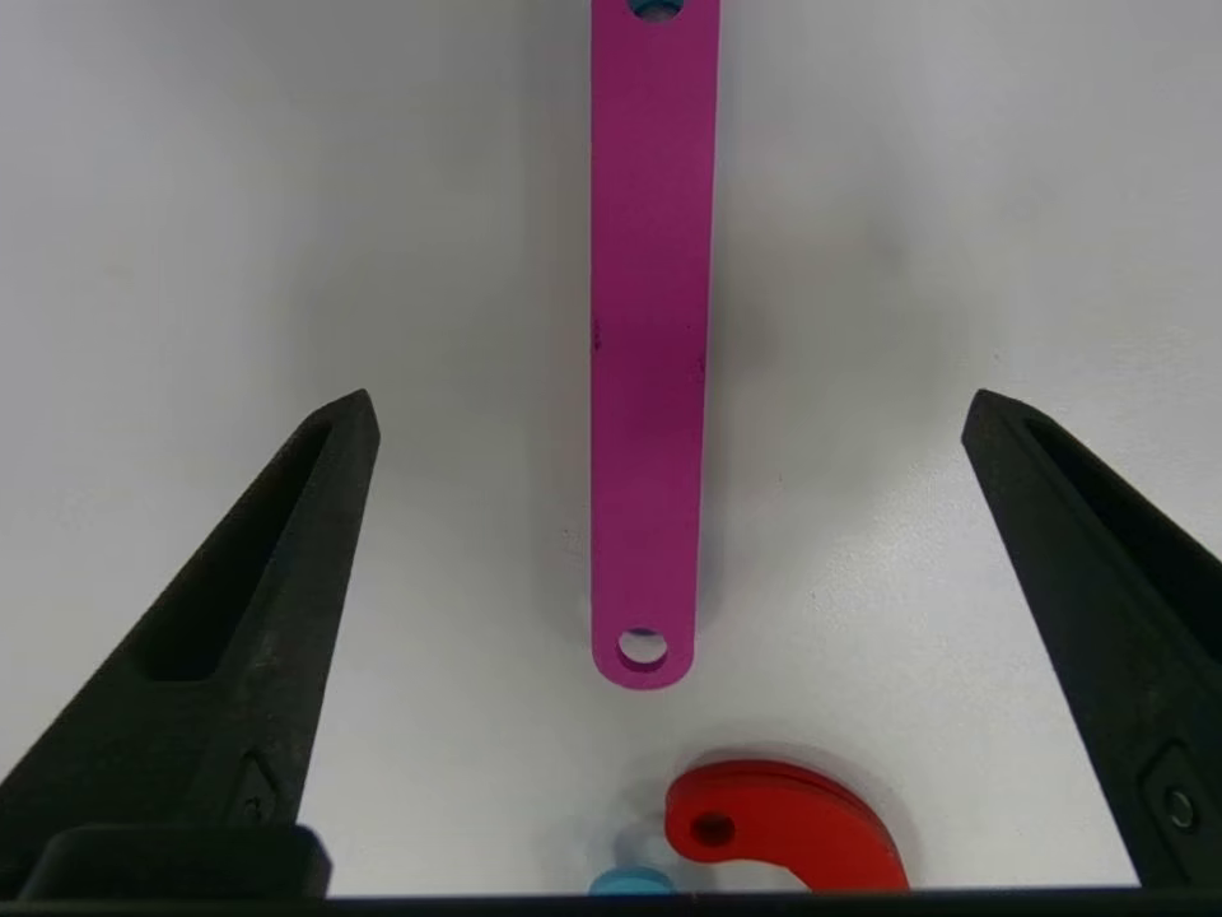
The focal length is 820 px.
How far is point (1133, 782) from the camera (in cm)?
8.7
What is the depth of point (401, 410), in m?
0.160
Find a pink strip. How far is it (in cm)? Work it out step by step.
Position in the image: (653, 55)
Edge pixels: (590, 343), (705, 344)
Span in pixels = sqrt((705 - 590)^2 + (344 - 343)^2) = 115 px
True span ≈ 1.9 cm
Depth = focal length * true span / span in pixels = 820 * 1.9 / 115 = 13.5 cm
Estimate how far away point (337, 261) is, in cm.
15.3
